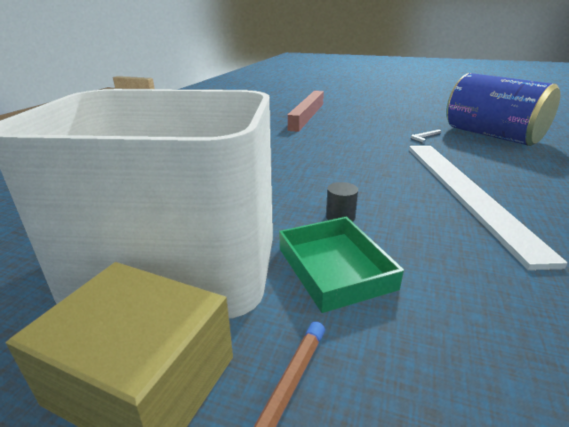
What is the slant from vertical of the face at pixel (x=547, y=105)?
roughly 1 deg
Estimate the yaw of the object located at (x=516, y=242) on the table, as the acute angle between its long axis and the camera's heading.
roughly 3 deg
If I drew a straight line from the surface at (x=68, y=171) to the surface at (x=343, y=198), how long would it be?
roughly 19 cm
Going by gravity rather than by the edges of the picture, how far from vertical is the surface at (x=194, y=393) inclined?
roughly 0 deg
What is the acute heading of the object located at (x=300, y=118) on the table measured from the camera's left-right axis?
roughly 73 deg
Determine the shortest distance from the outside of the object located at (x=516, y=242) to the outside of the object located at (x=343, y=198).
roughly 10 cm
